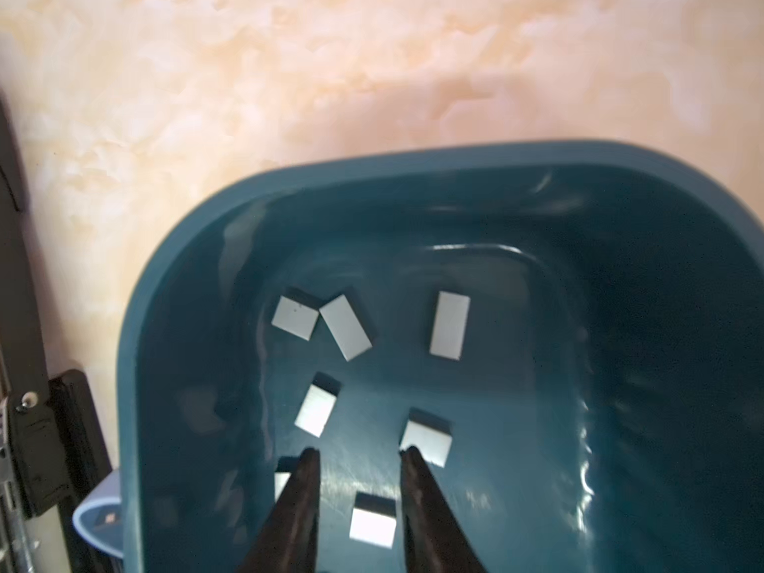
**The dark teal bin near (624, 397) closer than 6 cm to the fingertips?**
nope

